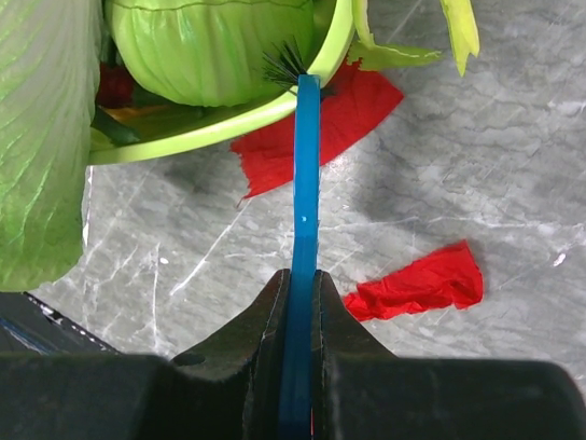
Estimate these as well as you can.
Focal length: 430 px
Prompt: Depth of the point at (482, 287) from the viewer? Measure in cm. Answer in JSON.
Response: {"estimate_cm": 25}

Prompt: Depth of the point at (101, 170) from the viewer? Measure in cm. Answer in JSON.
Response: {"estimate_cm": 36}

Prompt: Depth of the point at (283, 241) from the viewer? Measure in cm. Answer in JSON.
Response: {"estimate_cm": 30}

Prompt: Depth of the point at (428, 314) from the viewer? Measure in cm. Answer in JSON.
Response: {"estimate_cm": 28}

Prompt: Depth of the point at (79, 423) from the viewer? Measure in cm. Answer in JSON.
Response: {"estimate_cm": 3}

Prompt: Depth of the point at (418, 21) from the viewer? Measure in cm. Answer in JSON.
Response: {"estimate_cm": 22}

